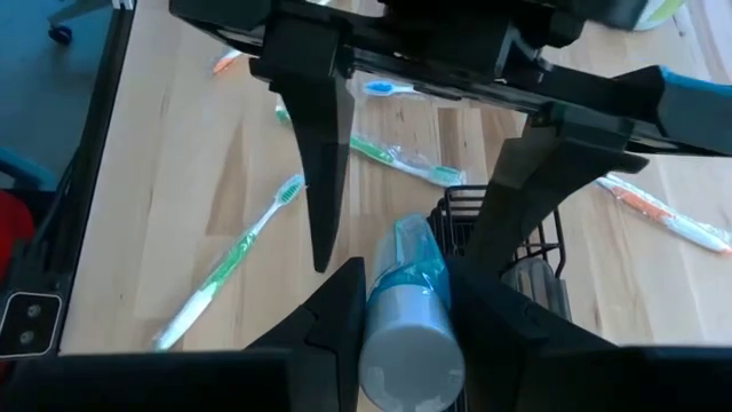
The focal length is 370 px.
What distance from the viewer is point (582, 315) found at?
1.054 ft

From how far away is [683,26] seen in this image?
0.427 m

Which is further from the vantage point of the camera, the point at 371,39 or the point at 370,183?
the point at 370,183

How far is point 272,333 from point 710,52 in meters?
0.571

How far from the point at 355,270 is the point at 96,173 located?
0.346 metres

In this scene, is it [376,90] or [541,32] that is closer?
[541,32]

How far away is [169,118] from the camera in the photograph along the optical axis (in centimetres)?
35.3

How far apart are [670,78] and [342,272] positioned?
4.33 inches

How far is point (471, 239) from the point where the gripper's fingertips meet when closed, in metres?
0.053

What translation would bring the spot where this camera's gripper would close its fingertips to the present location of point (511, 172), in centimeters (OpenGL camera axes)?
(4.3, 3.1, -3.3)

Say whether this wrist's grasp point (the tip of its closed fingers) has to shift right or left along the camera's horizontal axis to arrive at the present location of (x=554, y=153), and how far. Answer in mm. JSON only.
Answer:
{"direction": "right", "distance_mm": 48}

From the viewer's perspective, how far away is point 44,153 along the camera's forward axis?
1158 mm

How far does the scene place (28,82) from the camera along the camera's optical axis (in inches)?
48.48

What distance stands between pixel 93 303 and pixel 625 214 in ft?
1.568

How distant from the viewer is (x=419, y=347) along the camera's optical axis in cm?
7.3

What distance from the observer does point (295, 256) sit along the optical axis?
1.054 feet

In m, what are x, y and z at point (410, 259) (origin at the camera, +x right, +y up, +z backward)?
(0.010, -0.015, -0.104)

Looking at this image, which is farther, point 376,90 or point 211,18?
point 376,90

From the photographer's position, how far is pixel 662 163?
0.371m

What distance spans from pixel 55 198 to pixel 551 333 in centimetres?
41.4

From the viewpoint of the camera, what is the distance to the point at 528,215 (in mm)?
133

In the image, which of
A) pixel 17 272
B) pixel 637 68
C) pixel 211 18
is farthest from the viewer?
pixel 637 68

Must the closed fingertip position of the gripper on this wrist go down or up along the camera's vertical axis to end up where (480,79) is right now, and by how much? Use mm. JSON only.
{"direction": "up", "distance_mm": 59}

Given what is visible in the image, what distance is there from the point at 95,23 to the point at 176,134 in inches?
55.20

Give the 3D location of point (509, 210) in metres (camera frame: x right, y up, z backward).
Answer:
(0.049, -0.002, -0.133)

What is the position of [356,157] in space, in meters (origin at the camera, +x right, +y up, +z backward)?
(-0.016, 0.046, -0.353)

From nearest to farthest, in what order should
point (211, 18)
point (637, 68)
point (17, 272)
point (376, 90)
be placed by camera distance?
point (211, 18) < point (17, 272) < point (376, 90) < point (637, 68)
